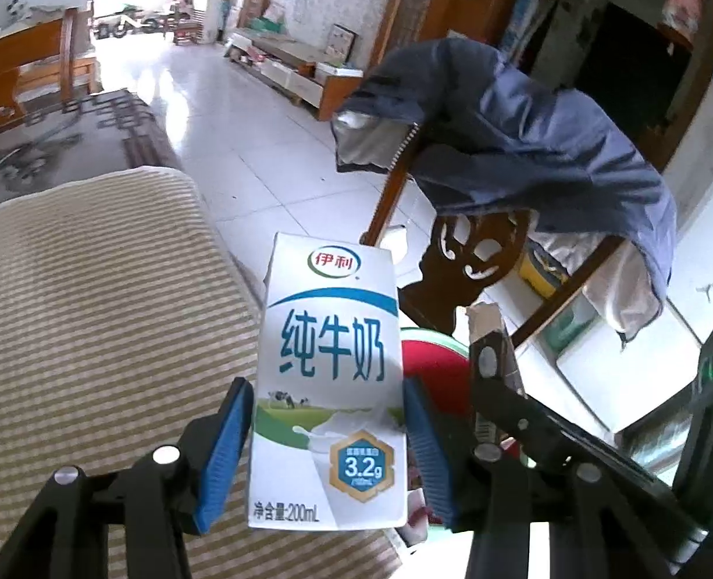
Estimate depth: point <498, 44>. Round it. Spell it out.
One hundred sixty-eight centimetres.
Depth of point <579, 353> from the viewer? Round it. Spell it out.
One hundred thirty-eight centimetres.
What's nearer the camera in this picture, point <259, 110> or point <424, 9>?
Point <424, 9>.
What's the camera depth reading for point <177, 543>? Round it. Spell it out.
Five centimetres.
